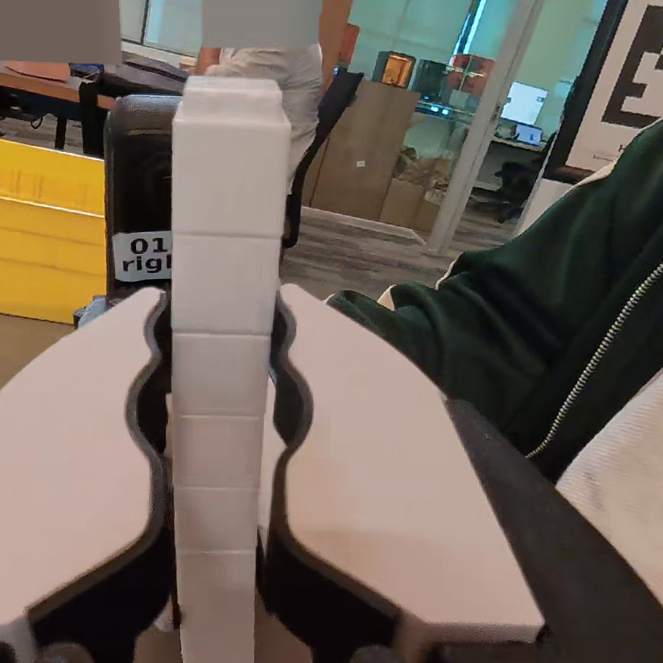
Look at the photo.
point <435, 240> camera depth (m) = 4.421
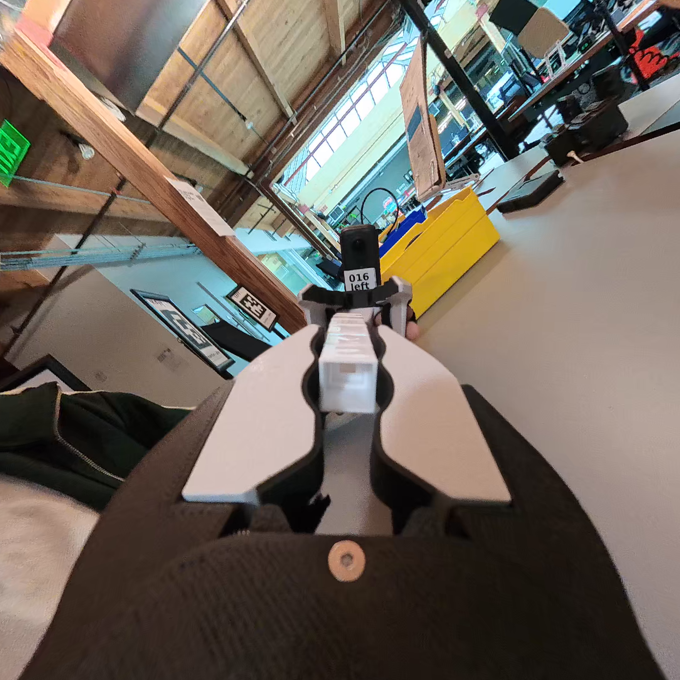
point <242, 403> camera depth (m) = 0.087
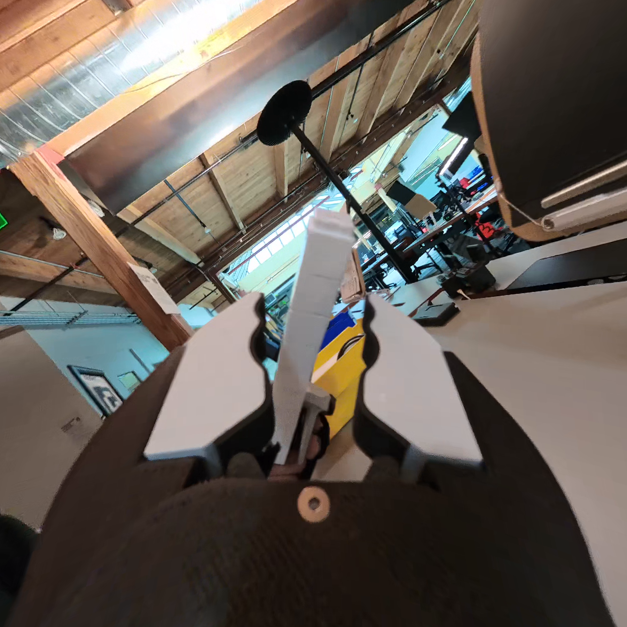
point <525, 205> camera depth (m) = 0.268
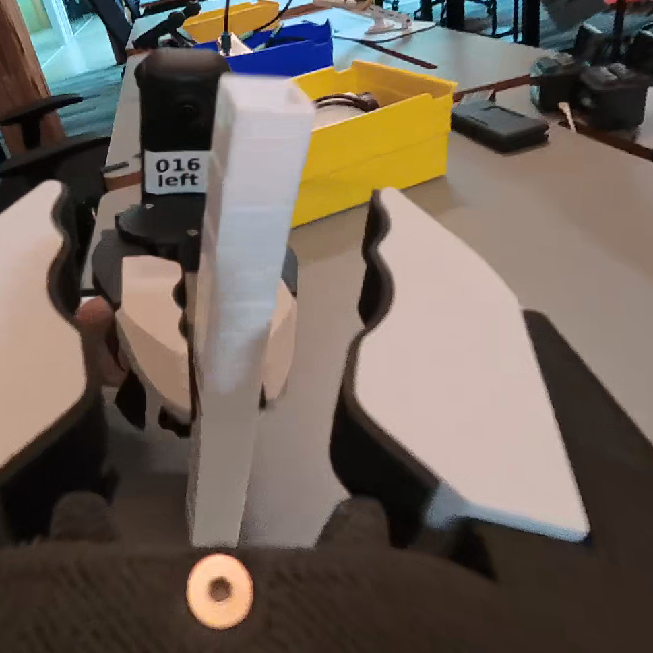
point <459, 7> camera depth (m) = 1.530
